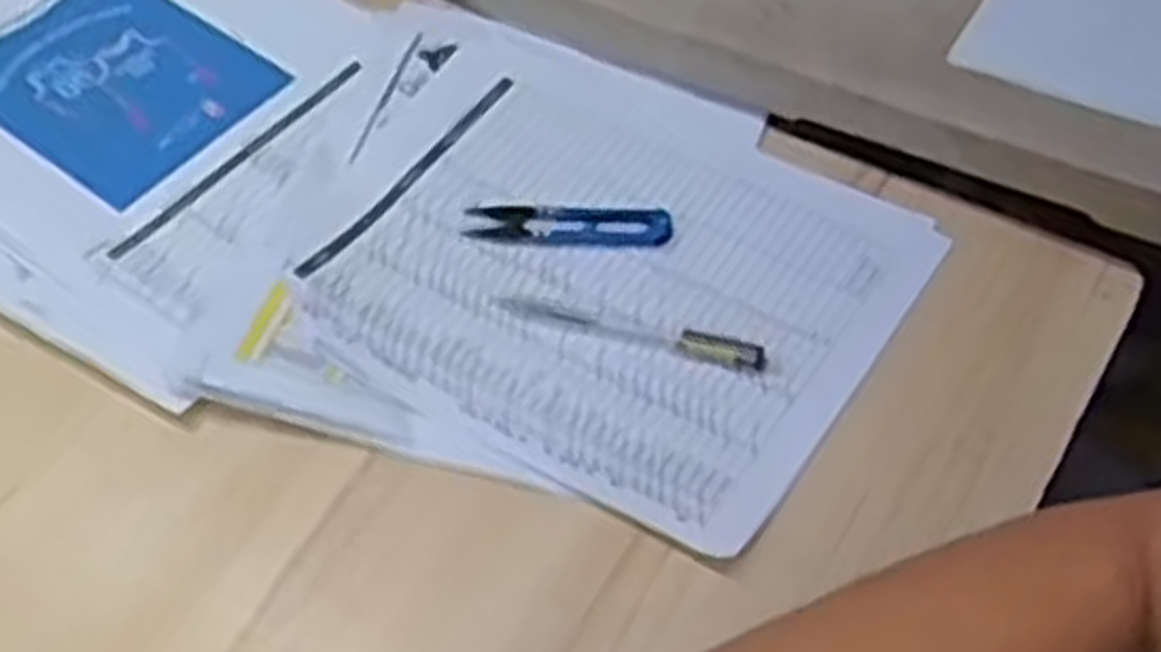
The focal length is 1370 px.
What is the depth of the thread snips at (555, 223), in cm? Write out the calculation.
Edges: (469, 223), (674, 230)
True size ≈ 10.3 cm
Size in pixels = √((674 − 469)² + (230 − 223)²) = 205 px
Distance from the camera = focal length × true size ÷ size in pixels = 1370 × 10.3 ÷ 205 = 68.8 cm
